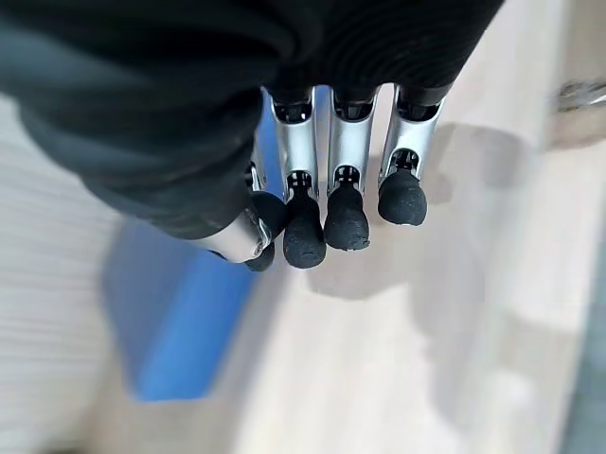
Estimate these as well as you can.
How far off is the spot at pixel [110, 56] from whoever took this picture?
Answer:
1.4 in
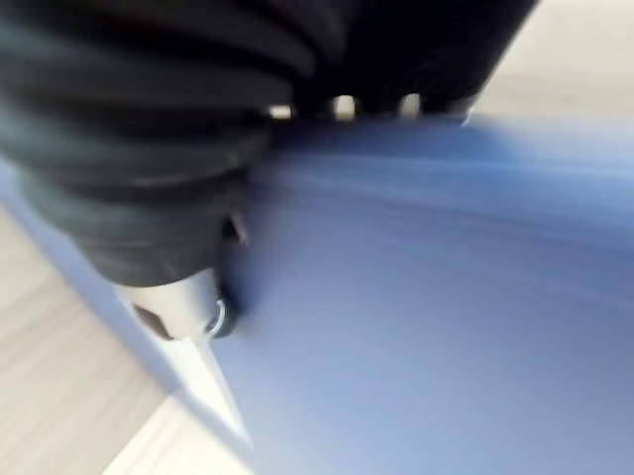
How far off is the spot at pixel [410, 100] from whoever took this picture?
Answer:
4.7 in
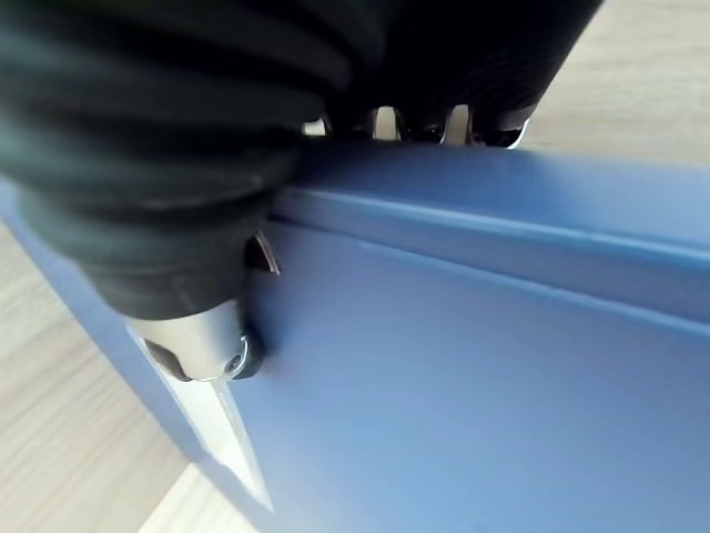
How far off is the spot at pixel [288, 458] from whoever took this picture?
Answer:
5.6 in
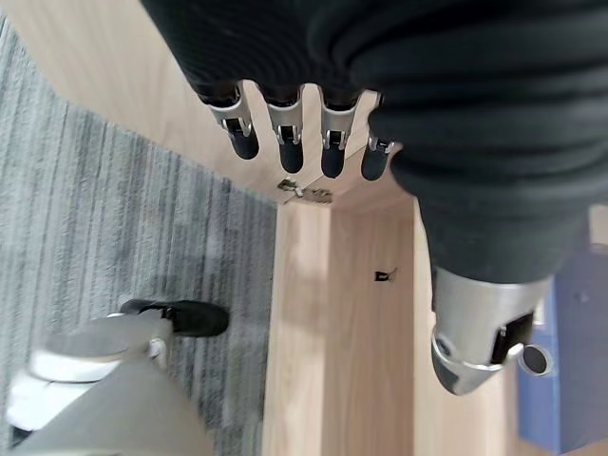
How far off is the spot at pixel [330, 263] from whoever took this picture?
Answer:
24.0 in
